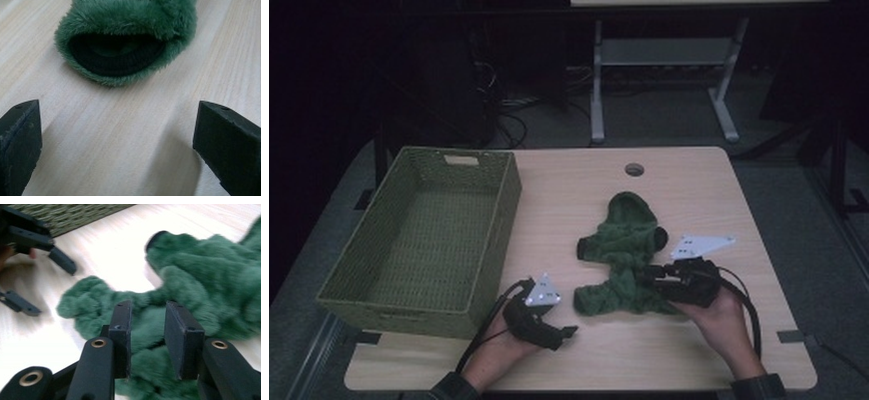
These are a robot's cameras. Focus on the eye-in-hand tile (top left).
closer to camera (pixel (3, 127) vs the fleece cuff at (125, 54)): pixel (3, 127)
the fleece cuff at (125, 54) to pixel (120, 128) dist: 0.036 m
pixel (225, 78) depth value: 0.132 m
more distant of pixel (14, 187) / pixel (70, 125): pixel (70, 125)
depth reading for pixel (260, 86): 0.133 m
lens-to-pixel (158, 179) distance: 0.102 m
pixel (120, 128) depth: 0.110 m
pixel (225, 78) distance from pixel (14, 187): 0.117 m
